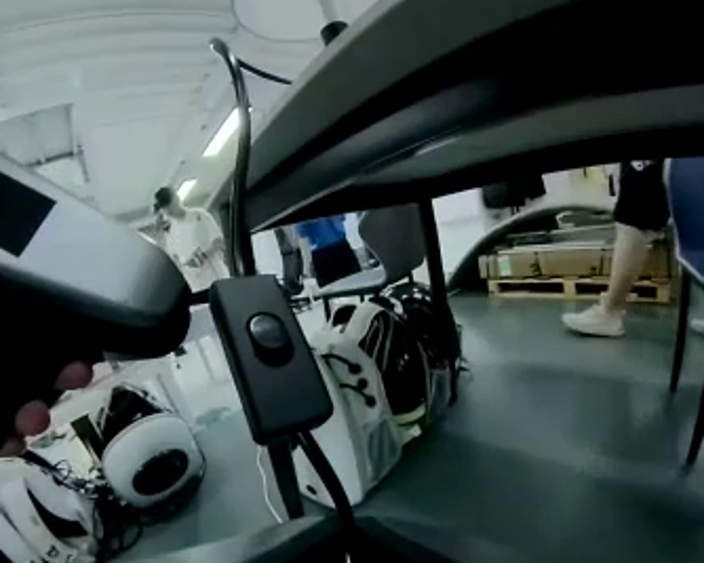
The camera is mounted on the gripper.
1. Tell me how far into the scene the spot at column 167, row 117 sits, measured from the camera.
About 130.4 inches from the camera.
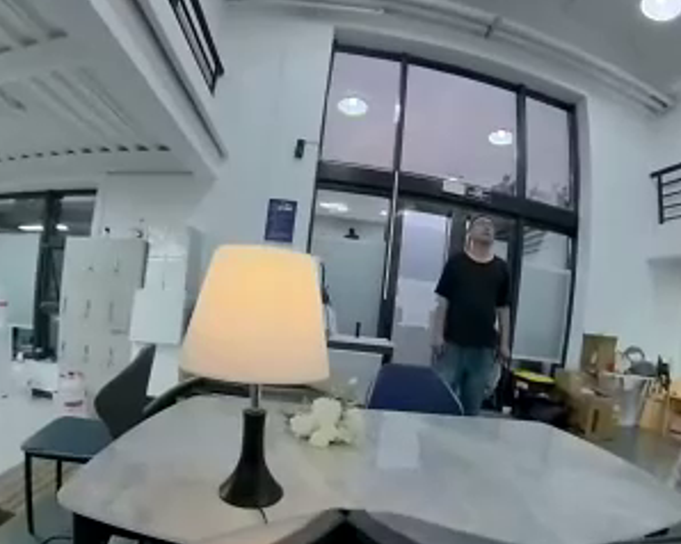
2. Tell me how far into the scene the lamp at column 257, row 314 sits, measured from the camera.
About 16.2 inches from the camera.
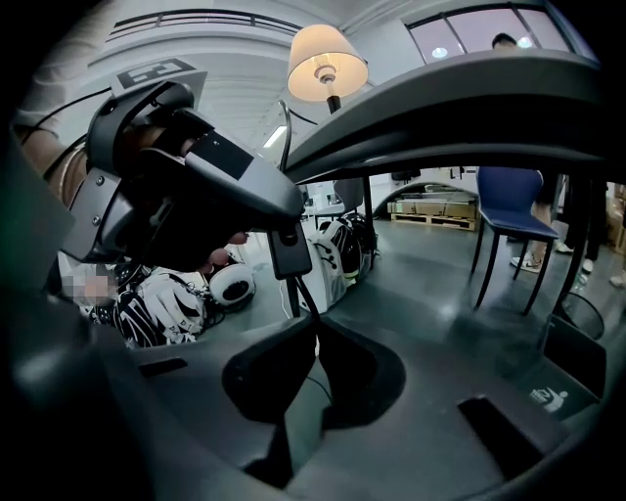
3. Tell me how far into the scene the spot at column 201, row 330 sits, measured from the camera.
About 29.5 inches from the camera.
